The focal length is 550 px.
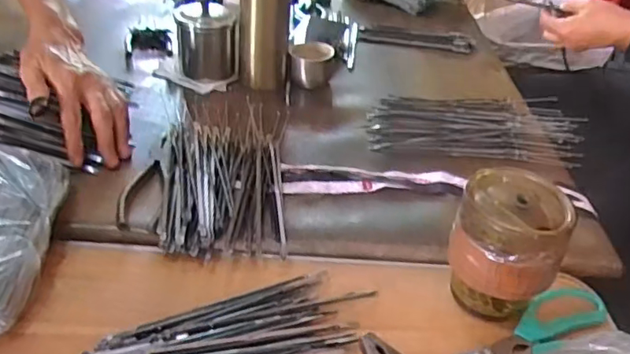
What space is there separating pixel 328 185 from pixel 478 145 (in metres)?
0.201

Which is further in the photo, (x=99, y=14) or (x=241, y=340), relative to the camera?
(x=99, y=14)

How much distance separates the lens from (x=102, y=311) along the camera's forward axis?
18.38 inches

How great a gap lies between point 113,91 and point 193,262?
0.767 ft

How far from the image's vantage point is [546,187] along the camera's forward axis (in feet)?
1.451

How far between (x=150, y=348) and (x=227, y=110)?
35.4 cm

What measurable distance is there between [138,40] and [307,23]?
0.945ft

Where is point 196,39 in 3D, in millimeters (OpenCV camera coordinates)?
(-157, -183, 732)

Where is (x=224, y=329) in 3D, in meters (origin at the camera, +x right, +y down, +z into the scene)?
(-0.070, 0.116, 0.425)

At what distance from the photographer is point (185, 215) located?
0.514 metres

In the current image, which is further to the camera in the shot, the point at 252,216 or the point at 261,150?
the point at 261,150

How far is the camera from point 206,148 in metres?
0.610

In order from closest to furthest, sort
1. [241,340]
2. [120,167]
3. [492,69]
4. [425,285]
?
[241,340], [425,285], [120,167], [492,69]

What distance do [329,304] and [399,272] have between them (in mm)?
76

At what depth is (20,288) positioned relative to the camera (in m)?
0.435

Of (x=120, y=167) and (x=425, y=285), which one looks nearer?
(x=425, y=285)

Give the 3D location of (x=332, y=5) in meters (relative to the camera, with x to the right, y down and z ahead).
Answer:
(0.034, -0.330, 1.059)

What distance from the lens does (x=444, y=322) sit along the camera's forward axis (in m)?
0.469

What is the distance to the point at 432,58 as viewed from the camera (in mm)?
881

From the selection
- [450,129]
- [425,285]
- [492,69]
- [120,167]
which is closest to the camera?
[425,285]

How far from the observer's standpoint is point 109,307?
47.0cm

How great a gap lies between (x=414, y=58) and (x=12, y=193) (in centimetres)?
60.6

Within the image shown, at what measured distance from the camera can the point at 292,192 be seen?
0.575 meters
